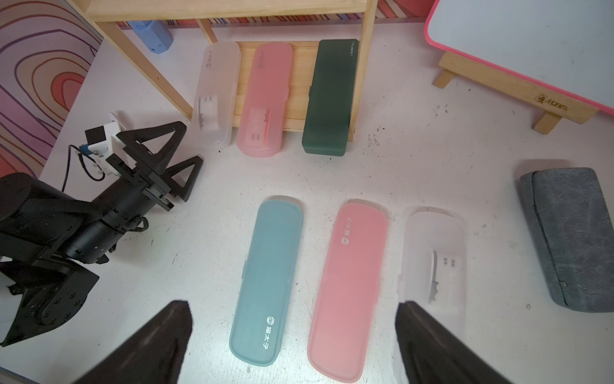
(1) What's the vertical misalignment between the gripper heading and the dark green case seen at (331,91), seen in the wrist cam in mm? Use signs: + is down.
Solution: -68
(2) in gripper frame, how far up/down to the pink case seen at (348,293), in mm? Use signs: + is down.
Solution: 163
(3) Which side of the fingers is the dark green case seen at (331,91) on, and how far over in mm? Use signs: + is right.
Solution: 54
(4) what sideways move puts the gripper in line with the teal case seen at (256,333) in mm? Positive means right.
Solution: -57
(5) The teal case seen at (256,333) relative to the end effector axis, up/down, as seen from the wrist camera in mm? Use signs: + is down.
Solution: 213
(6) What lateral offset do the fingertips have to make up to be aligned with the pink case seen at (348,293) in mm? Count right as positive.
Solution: 71
